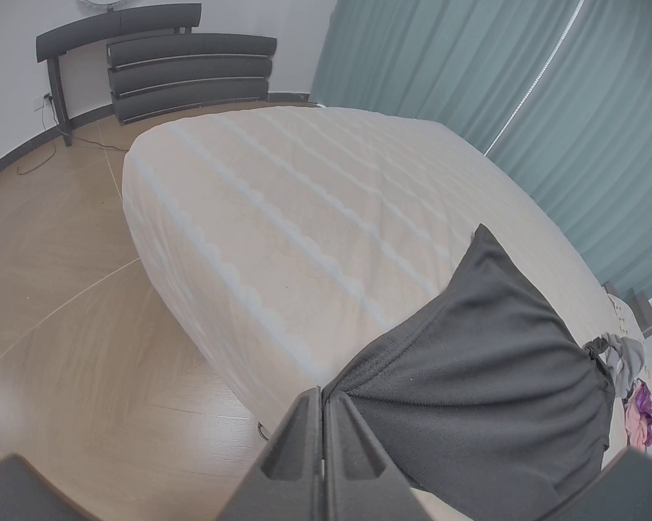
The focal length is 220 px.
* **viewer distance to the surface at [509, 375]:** 17.9 centimeters
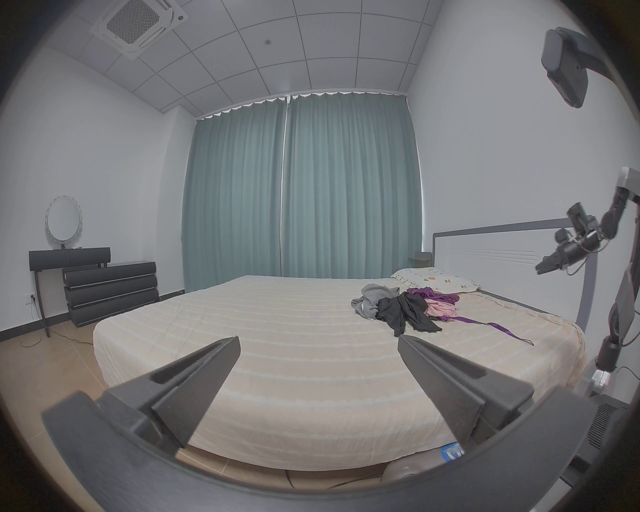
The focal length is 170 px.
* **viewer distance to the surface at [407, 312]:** 64.0 centimeters
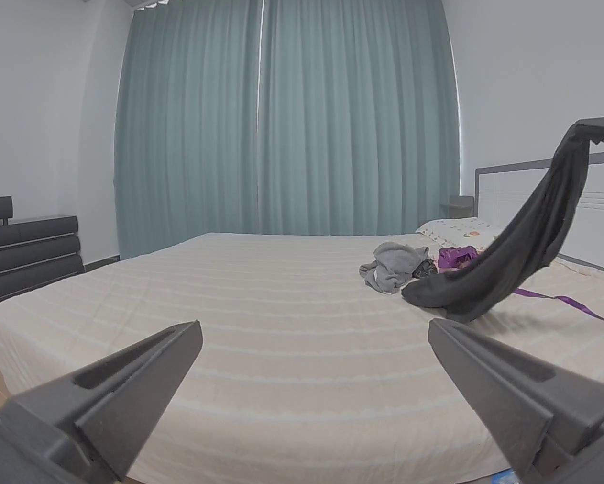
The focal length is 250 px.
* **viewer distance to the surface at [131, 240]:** 230.8 centimeters
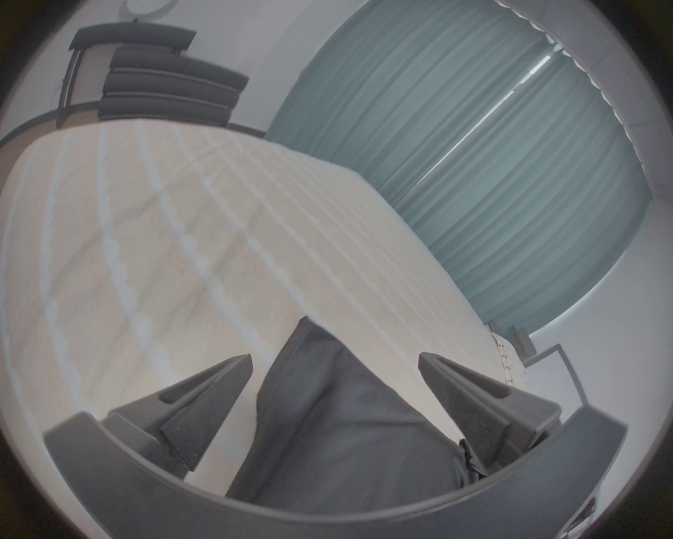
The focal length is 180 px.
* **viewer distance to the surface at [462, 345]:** 48.8 centimeters
